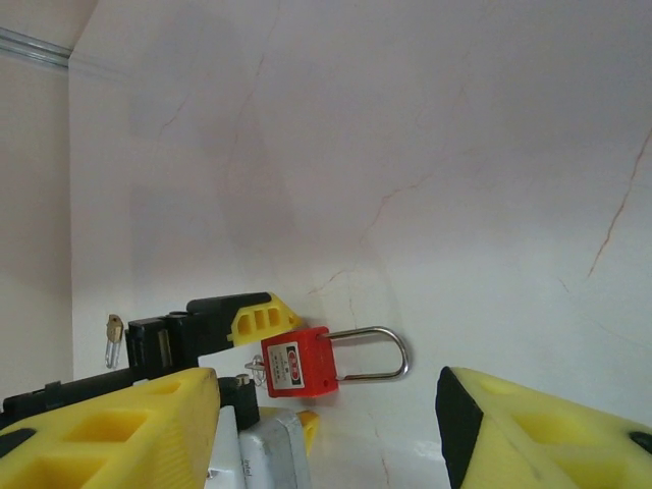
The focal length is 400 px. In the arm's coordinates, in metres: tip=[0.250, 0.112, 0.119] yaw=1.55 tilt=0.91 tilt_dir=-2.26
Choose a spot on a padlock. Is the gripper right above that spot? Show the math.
Padlock: pixel (297, 357)
Where the gripper would land: (509, 331)
Offset right in the picture ≈ -0.115 m
Offset up in the picture ≈ -0.027 m
Picture right, in the arm's axes = (cos(yaw), sin(yaw)) = (cos(1.55), sin(1.55)) = (0.021, 1.000)
Picture up, in the arm's axes = (-sin(yaw), cos(yaw)) = (-1.000, 0.021)
Move = offset right × picture right + offset up × picture up = -0.115 × (0.021, 1.000) + (-0.027) × (-1.000, 0.021) = (0.025, -0.116) m
New position = tip + move = (0.250, 0.112) + (0.025, -0.116) = (0.275, -0.004) m
Length of the move = √(0.025² + (-0.116)²) = 0.119 m
Lined up (within 0.02 m)? 0.119 ≥ 0.02, so no
